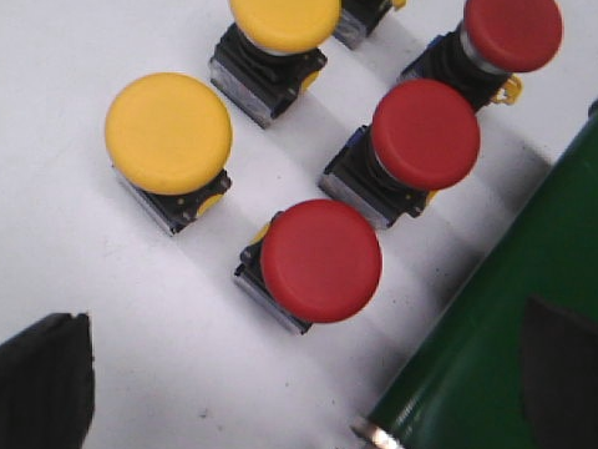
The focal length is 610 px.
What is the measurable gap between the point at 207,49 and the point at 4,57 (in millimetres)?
84

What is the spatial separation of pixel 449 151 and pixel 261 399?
124 mm

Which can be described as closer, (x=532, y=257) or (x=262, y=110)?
(x=532, y=257)

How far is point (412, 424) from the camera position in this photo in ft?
0.62

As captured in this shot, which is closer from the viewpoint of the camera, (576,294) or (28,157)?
(576,294)

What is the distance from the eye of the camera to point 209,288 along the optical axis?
254 millimetres

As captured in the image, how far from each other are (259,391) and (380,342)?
0.06 meters

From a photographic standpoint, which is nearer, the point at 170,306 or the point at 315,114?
the point at 170,306

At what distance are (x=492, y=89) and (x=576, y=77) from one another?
88mm

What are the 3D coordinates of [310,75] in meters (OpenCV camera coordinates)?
(0.005, -0.059, 0.240)

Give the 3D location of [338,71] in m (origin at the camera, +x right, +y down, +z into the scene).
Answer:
(0.018, -0.071, 0.284)

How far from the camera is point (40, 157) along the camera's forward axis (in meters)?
0.25

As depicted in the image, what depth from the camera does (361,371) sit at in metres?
0.26

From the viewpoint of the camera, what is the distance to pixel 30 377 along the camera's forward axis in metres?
0.08

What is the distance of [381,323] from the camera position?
0.26m

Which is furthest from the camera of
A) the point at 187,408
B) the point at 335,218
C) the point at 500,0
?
the point at 187,408

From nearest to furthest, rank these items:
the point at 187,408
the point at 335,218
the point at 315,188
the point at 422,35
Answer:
the point at 335,218
the point at 187,408
the point at 315,188
the point at 422,35

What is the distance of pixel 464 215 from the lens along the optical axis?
0.28 m

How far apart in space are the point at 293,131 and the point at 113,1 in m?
0.10

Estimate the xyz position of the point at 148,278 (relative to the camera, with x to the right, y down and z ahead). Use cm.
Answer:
(-6.1, 2.2, 25.0)

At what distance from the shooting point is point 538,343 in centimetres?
9.9

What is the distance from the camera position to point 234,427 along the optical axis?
245 millimetres
